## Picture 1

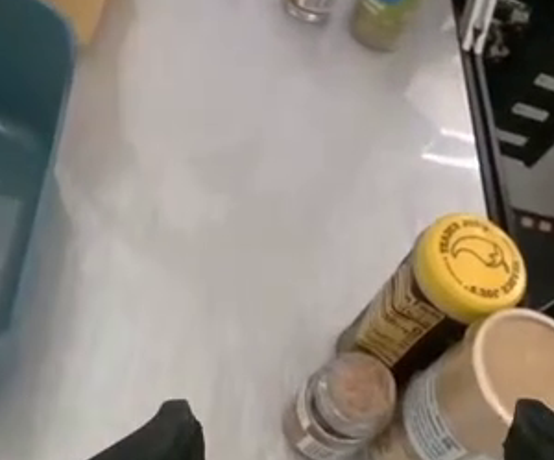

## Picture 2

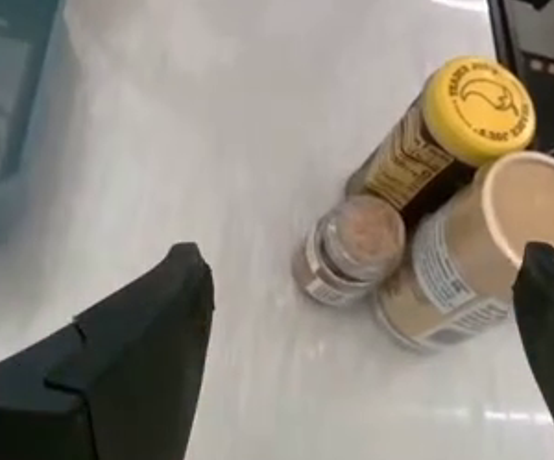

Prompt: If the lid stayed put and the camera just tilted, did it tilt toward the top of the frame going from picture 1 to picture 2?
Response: No.

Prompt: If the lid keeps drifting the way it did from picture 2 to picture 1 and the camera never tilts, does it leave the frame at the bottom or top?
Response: Bottom.

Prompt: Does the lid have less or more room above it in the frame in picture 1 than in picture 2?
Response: More.

